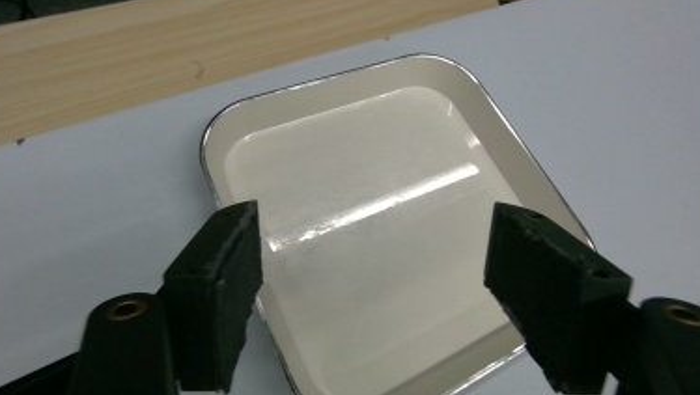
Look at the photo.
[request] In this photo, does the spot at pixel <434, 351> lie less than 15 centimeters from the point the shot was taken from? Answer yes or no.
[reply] No.
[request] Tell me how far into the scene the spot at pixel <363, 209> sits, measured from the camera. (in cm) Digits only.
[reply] 20.7
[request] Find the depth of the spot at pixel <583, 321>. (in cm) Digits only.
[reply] 7.0
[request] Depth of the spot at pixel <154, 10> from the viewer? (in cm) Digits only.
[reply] 26.5
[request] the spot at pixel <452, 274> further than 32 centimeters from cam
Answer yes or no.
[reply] No.
